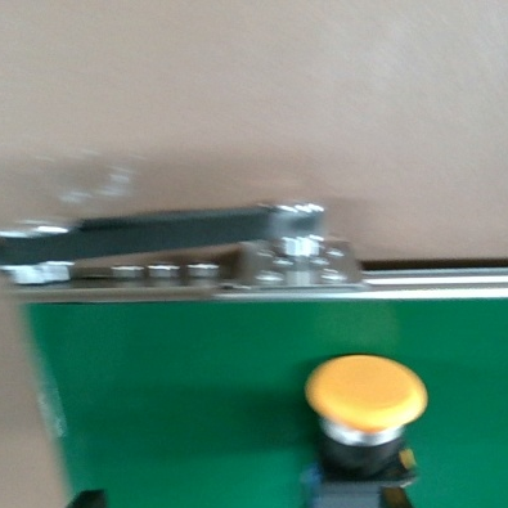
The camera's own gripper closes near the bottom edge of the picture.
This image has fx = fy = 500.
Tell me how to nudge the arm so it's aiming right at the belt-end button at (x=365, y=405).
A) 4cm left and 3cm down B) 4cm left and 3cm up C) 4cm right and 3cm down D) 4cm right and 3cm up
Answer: D)
